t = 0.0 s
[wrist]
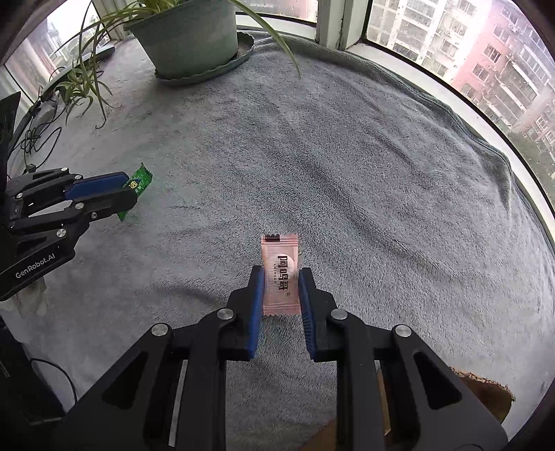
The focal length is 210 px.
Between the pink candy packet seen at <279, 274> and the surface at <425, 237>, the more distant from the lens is the surface at <425, 237>.
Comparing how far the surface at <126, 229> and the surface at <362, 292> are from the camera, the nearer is the surface at <362, 292>.
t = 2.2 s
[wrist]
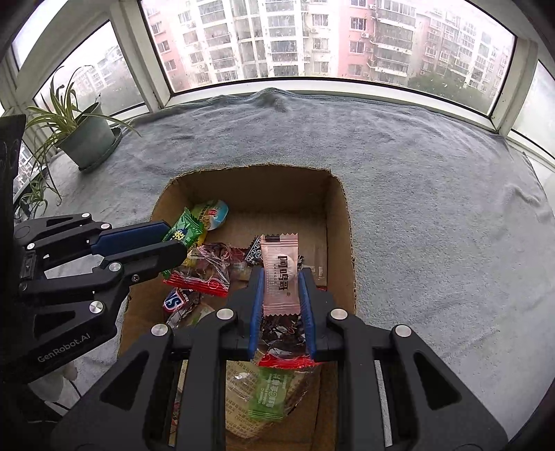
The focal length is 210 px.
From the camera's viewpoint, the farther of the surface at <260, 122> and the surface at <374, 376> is the surface at <260, 122>.
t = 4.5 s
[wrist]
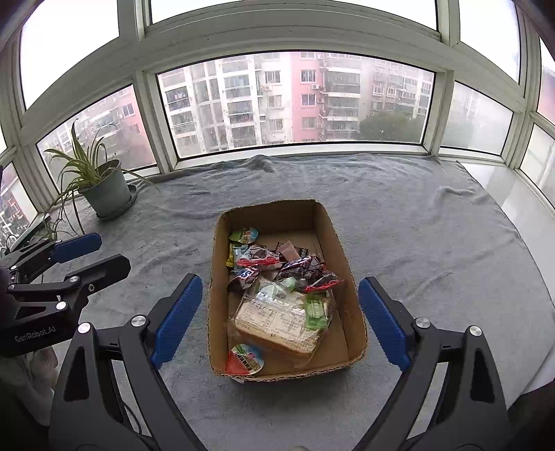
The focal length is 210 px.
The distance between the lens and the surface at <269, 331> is 216 millimetres.
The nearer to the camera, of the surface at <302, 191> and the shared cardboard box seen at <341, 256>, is the shared cardboard box seen at <341, 256>.
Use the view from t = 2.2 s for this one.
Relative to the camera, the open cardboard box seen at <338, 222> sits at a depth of 178 millimetres.
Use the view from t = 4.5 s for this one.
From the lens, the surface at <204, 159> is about 597 millimetres away.
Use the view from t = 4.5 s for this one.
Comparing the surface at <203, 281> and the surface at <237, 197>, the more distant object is the surface at <237, 197>.
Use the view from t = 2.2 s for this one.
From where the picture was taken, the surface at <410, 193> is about 238 millimetres away.
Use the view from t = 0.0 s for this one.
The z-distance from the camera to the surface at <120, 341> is 130 millimetres.
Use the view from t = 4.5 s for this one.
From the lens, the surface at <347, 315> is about 245 millimetres away.
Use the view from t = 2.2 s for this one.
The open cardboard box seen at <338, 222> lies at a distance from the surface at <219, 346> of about 143 millimetres.
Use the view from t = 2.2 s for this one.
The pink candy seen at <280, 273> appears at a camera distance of 123 millimetres.
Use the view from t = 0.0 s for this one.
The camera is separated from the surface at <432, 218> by 154 millimetres.
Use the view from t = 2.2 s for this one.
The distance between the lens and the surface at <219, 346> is 62 millimetres.
